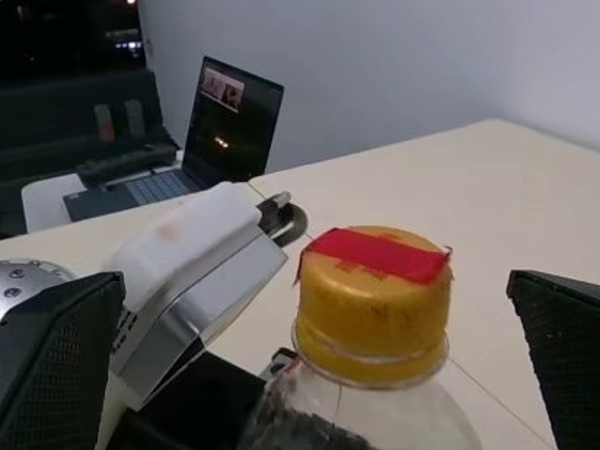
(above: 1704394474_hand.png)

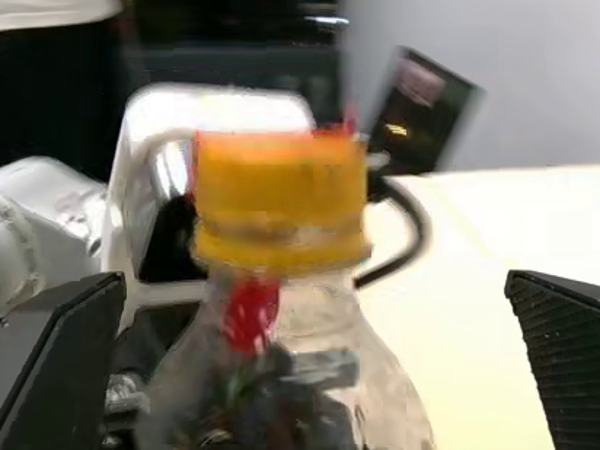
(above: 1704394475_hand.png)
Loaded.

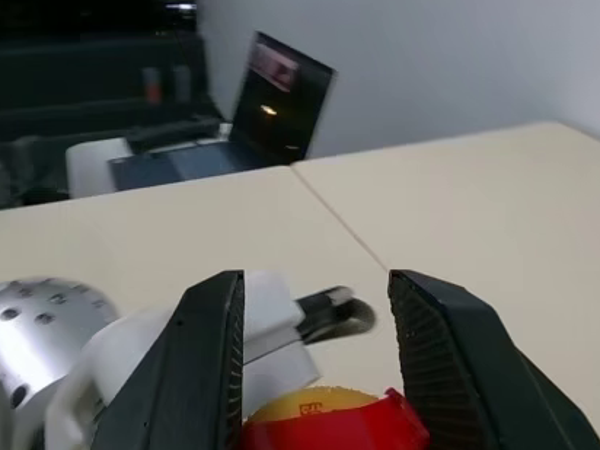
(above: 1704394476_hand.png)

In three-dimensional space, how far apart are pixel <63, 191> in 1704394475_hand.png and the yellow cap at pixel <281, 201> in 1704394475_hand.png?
~17.0 cm
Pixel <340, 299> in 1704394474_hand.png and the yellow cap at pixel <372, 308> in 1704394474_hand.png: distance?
~0.5 cm
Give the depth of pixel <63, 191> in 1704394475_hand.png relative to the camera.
~22.1 cm
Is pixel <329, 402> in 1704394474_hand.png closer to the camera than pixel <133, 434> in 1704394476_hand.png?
no
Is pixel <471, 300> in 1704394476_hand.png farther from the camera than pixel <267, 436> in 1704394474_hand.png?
no
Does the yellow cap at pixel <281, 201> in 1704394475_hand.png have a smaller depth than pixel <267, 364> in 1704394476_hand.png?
yes
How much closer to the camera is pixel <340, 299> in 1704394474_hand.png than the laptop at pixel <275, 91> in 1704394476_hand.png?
84.3 cm
